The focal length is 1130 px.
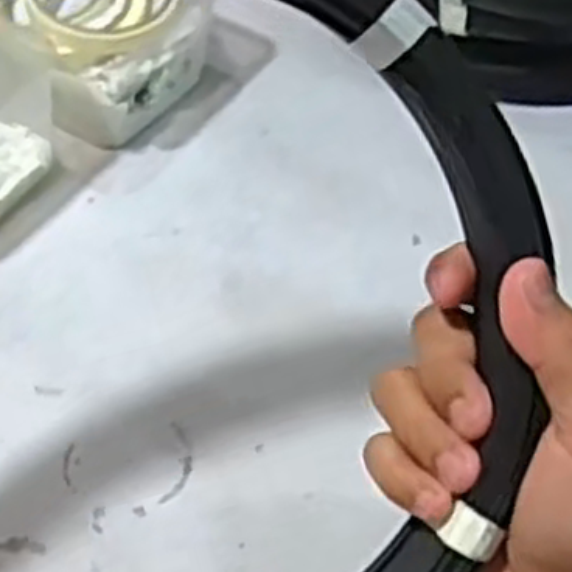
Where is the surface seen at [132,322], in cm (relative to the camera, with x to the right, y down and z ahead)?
(-7.7, 1.8, 56.6)

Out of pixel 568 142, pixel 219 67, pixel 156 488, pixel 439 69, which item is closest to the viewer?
pixel 439 69

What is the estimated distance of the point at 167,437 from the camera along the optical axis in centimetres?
51.4

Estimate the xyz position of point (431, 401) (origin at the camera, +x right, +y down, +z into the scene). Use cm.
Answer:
(4.8, 3.9, 37.8)

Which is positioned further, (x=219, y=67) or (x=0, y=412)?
(x=219, y=67)

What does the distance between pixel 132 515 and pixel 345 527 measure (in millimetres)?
93

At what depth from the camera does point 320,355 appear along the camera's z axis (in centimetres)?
53.9

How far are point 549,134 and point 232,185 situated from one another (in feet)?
0.578

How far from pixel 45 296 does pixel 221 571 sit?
191mm

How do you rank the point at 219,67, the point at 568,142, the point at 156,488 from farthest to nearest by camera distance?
1. the point at 219,67
2. the point at 568,142
3. the point at 156,488

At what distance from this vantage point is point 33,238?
612 millimetres

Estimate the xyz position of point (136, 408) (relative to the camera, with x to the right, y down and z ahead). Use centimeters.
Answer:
(-7.1, 5.8, 52.8)

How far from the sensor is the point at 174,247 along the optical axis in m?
0.603

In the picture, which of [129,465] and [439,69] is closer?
[439,69]

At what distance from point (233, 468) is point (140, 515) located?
0.047m

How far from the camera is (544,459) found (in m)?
0.352

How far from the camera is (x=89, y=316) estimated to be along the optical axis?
571mm

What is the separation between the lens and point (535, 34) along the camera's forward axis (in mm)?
617

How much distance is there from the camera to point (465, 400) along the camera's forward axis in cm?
36.9

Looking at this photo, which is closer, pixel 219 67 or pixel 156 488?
pixel 156 488

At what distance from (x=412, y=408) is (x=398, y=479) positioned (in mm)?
25

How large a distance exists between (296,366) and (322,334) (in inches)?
0.85

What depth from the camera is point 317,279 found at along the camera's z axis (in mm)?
578
